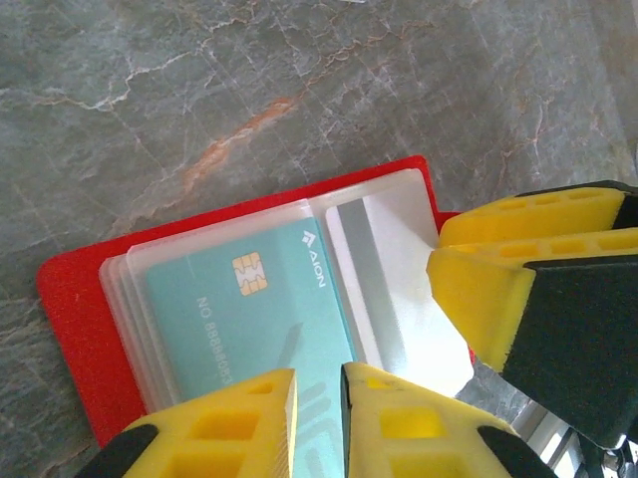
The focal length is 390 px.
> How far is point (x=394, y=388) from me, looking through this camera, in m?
It's 0.076 m away.
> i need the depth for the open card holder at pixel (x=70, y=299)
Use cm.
The camera is 9.4 cm from the open card holder at pixel (x=70, y=299).
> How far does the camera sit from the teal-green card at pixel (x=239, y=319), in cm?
It's roughly 10.9 cm from the lens.
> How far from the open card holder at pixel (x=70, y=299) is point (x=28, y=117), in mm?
I'd say 47 mm.
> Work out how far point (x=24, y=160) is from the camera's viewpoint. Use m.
About 0.095 m.
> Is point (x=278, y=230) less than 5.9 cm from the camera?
no
